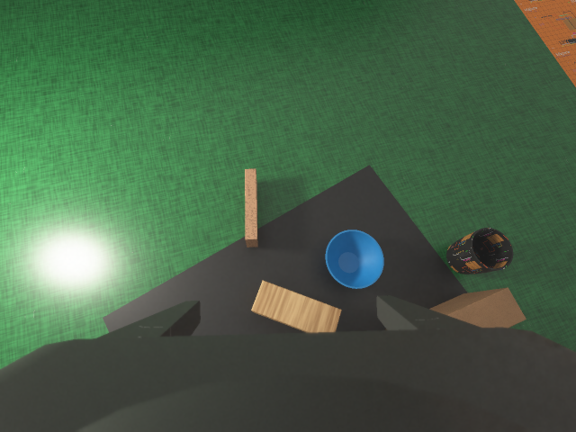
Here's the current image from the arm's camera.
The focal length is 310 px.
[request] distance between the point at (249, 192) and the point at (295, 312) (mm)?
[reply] About 191 mm.
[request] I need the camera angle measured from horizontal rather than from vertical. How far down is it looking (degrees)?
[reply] About 71°.
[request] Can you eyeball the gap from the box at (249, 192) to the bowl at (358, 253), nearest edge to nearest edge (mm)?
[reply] About 104 mm.
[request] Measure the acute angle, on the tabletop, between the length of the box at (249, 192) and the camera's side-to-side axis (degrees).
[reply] About 87°.
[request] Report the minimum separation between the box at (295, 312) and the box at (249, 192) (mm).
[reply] About 63 mm.
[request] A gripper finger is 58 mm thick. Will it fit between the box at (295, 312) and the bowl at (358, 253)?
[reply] No.
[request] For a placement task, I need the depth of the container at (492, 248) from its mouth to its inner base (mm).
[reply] About 65 mm.
